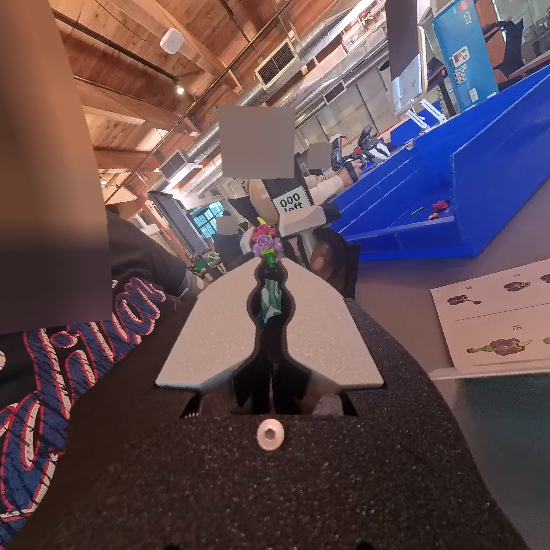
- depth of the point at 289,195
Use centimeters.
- About 27.1 centimeters.
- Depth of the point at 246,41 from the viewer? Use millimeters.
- About 3813 millimeters.
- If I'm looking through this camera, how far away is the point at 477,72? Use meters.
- About 0.561 meters.
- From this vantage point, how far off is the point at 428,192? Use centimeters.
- About 45.6 centimeters.
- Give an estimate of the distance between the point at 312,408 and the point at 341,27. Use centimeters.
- About 534.8 centimeters.
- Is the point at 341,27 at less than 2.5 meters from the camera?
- No.
